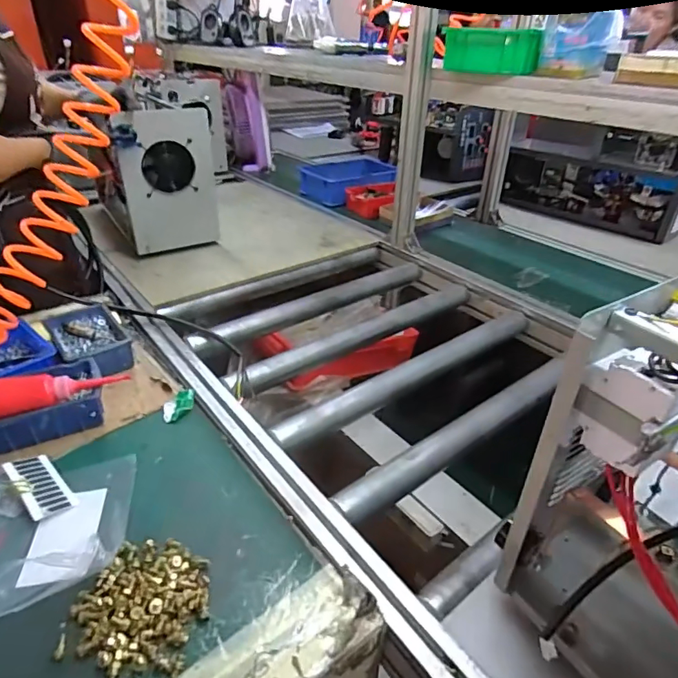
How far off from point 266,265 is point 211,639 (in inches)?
32.87

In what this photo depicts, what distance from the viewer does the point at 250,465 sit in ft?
1.918

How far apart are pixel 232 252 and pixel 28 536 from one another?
803 mm

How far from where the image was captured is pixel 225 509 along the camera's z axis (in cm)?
53.1

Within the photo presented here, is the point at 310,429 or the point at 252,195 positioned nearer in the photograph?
the point at 310,429

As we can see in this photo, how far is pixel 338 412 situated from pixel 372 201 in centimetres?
87.7

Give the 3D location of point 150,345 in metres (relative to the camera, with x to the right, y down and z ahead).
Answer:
(-0.312, 0.011, 0.793)

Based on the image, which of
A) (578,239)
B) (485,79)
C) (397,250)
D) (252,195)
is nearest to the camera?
(485,79)

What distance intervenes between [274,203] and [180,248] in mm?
418

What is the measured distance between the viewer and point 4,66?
783 mm

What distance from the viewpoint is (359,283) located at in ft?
3.704

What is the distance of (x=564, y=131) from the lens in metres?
1.443

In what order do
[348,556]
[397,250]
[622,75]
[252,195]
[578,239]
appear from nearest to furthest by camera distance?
[348,556]
[622,75]
[397,250]
[578,239]
[252,195]

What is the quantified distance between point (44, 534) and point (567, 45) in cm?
107.4

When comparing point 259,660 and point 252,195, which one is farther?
point 252,195

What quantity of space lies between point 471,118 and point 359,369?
112.2 centimetres

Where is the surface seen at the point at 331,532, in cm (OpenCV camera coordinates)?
(-0.8, 21.1, 52.5)

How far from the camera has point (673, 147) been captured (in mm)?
1275

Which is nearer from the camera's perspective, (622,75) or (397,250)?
(622,75)

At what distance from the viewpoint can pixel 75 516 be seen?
1.700ft

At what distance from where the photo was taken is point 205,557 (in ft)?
1.554

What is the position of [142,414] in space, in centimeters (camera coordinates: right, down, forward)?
(-26.9, 10.4, 65.7)

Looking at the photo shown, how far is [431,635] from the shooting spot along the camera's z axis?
43.8 centimetres
